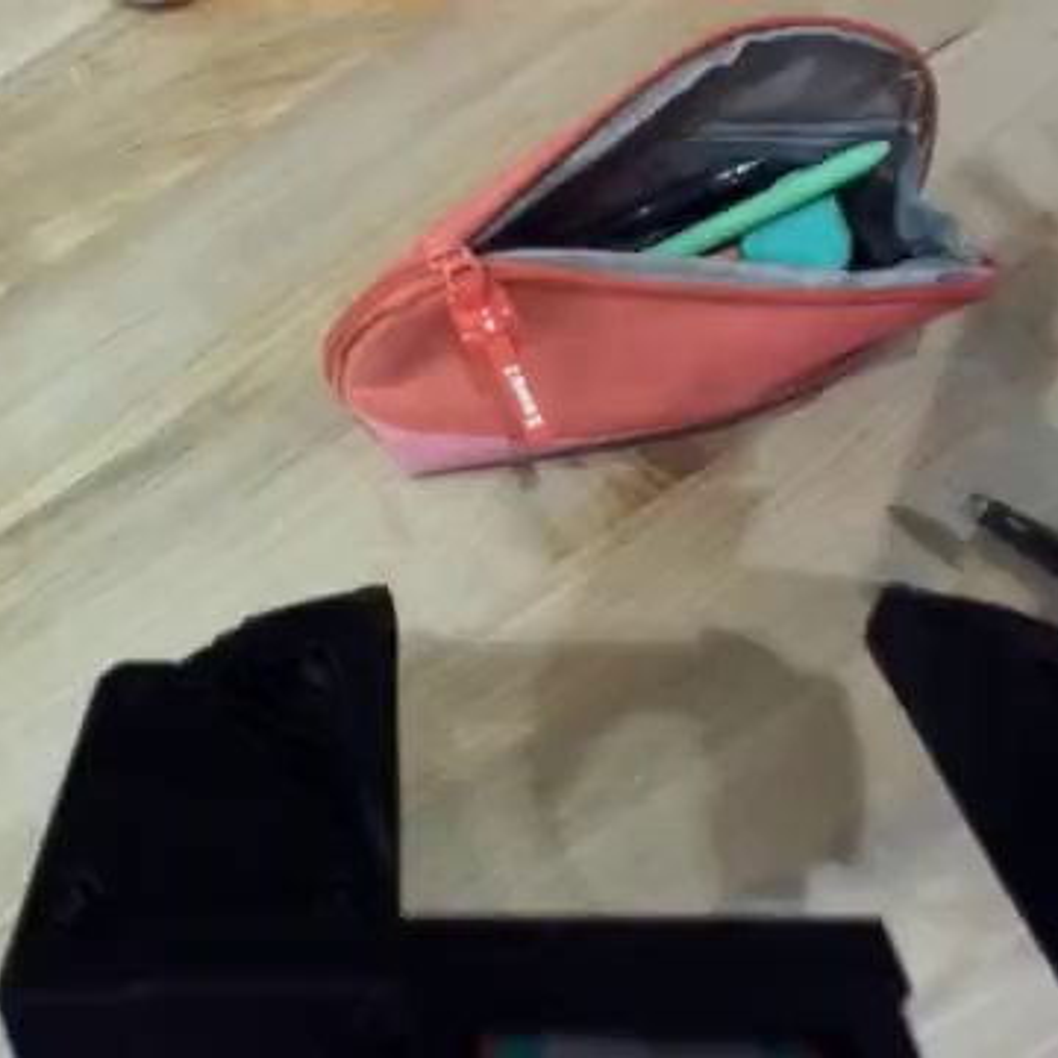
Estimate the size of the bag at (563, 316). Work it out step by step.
Physical span ≈ 22.8 cm
Edges: (363, 423), (932, 122)
Span in pixels = √((932 - 363)² + (423 - 122)²) = 644 px
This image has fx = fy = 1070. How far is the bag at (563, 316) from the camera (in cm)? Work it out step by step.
Distance from the camera = focal length · physical span / span in pixels = 1070 · 22.8 / 644 = 37.9 cm
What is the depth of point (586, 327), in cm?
35.6
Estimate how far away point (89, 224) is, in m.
0.467
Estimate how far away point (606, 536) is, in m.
0.418
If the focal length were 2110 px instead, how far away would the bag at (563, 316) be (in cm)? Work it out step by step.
Distance from the camera = focal length · physical span / span in pixels = 2110 · 22.8 / 644 = 74.7 cm
